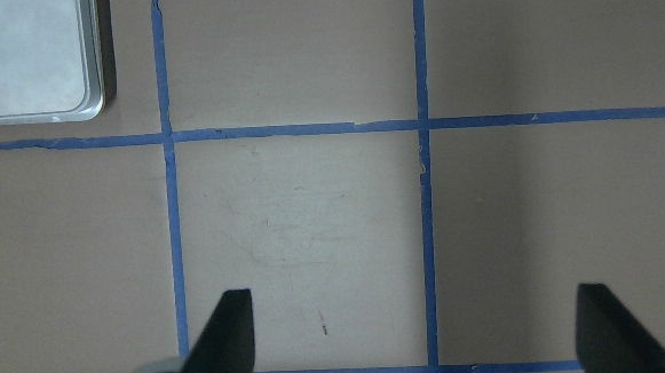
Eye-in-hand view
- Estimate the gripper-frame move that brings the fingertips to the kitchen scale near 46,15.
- 12 in to the left, 4 in up, 12 in forward
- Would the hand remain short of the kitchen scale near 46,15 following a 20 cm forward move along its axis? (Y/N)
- Y
